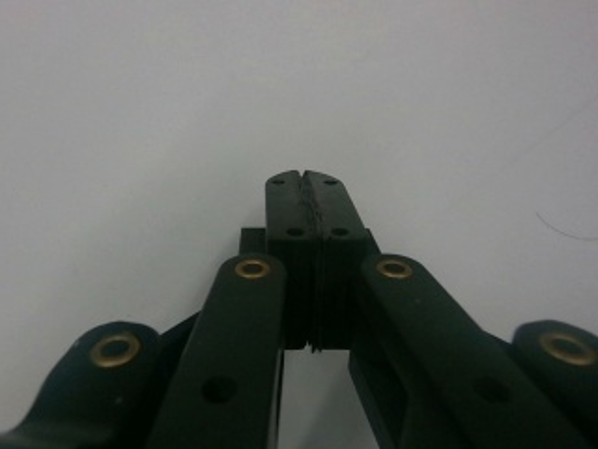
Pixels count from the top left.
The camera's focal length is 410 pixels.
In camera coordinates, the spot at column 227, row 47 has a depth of 15.6 cm.
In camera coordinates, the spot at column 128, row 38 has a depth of 15.7 cm.
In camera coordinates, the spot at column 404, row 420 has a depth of 6.5 cm.
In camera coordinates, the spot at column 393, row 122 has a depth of 14.2 cm.
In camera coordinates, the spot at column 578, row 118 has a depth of 14.5 cm.
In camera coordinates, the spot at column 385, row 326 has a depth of 6.7 cm.
